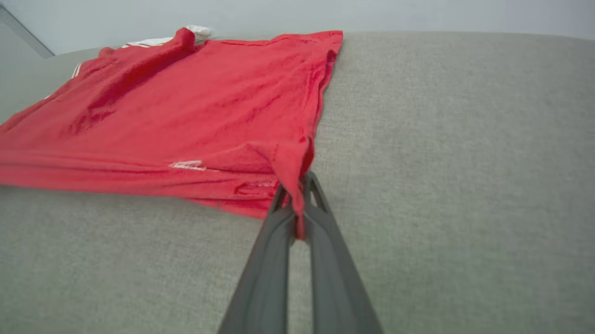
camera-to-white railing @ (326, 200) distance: No white railing in view.
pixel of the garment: (186, 101)
